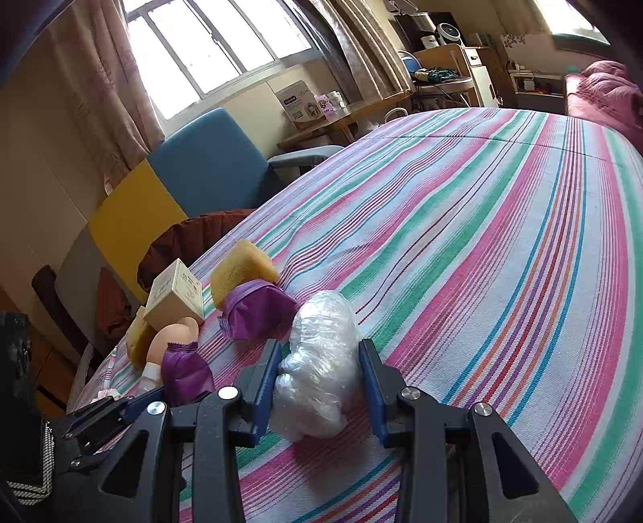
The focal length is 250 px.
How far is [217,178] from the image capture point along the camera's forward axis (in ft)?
2.70

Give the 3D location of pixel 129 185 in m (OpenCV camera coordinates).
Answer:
(-0.748, -0.377, 0.705)

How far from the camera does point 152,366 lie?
0.534 ft

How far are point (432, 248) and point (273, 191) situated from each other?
874 mm

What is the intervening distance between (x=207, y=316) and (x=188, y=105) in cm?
130.7

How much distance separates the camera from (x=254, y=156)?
0.86 metres

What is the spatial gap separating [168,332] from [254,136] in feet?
3.96

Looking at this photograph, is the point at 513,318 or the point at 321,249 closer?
the point at 513,318

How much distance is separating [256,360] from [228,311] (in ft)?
0.13

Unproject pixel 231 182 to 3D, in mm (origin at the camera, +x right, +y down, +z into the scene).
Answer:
(-335, -377, 847)

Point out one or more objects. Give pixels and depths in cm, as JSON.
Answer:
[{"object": "striped bed cover", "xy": [482, 241], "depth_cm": 13.5}]

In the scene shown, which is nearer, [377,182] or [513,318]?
[513,318]

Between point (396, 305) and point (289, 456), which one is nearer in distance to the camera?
point (289, 456)

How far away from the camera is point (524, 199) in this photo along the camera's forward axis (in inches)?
5.36

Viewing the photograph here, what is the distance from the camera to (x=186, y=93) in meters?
0.88

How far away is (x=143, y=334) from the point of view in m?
0.24

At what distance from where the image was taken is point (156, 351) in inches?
6.86

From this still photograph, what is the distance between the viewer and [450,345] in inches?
4.09
